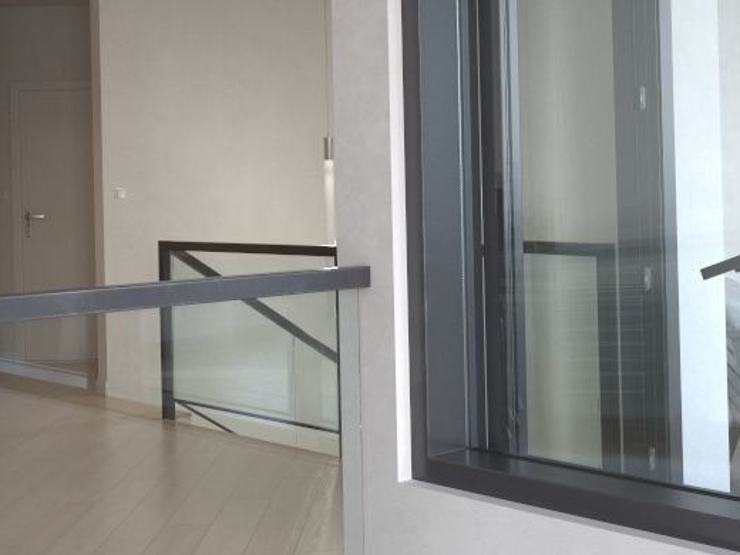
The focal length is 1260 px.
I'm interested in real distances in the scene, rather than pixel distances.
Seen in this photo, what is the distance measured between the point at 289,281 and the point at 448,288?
0.39m

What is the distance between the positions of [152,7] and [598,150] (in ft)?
19.5

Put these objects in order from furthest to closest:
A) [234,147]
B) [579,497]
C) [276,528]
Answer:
1. [234,147]
2. [276,528]
3. [579,497]

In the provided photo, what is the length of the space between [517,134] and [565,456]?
72 cm

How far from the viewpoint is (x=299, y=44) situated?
29.4 feet

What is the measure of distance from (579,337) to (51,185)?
7449 millimetres

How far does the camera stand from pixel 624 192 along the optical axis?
2.64 metres

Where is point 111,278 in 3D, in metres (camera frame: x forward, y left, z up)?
(8.03, 1.63, 0.00)

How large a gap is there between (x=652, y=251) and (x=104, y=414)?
116 cm

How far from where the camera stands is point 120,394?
2584mm

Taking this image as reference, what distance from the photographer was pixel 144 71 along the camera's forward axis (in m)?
8.12

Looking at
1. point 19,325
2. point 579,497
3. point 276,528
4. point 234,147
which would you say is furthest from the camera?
point 234,147

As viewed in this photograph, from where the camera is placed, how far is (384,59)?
2.91 m

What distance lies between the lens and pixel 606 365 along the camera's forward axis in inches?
107

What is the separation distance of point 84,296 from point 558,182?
1.04 metres

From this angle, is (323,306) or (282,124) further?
(282,124)

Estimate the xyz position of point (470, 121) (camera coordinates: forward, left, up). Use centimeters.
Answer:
(295, -24, 37)

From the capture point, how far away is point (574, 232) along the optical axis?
9.02 feet

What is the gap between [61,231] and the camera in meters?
9.61

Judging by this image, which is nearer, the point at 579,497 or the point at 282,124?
the point at 579,497

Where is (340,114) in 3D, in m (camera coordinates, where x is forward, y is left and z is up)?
(3.04, 0.07, 0.39)

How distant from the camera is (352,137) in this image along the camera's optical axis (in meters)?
3.01

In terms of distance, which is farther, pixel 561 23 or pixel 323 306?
pixel 323 306
